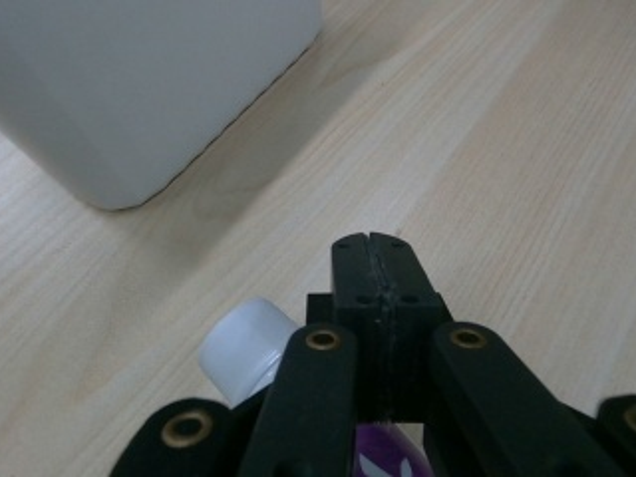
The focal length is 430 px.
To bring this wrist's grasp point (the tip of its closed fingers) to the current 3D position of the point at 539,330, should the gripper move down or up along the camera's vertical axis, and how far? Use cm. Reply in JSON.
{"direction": "down", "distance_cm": 2.3}

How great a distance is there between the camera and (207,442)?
0.179ft

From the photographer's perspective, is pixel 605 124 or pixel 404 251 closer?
pixel 404 251

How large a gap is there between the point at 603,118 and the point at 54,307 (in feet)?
0.749

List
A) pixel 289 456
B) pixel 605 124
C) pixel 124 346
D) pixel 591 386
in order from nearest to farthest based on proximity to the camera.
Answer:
1. pixel 289 456
2. pixel 591 386
3. pixel 124 346
4. pixel 605 124

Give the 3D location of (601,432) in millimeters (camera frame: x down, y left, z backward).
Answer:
(25, -37, -54)

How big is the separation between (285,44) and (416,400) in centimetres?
16.9

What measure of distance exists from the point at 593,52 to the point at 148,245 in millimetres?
214

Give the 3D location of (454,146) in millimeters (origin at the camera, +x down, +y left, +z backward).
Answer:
(-38, -56, -175)

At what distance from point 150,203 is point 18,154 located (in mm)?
76

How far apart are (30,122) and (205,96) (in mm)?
61

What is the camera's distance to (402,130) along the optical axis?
0.181 meters

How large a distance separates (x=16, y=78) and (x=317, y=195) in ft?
0.326

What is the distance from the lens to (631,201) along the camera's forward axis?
15.5 cm

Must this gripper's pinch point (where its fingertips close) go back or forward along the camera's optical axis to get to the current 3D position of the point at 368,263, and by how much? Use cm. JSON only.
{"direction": "back", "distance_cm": 1.8}

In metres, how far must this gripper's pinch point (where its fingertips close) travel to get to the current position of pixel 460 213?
0.063

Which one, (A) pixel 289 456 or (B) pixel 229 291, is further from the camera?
(B) pixel 229 291

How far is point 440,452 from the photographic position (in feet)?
0.235

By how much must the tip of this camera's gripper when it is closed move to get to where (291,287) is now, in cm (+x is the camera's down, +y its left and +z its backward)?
(1.1, 2.4, -4.0)

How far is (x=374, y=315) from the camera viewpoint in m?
0.077

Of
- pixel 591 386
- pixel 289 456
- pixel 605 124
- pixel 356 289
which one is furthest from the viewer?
pixel 605 124

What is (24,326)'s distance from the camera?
156mm

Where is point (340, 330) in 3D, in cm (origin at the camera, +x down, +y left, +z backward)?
(1.5, -0.4, -7.2)

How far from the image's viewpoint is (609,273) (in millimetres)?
143

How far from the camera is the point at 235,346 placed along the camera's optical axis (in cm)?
11.0

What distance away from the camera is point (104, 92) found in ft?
0.432

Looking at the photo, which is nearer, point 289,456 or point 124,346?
point 289,456
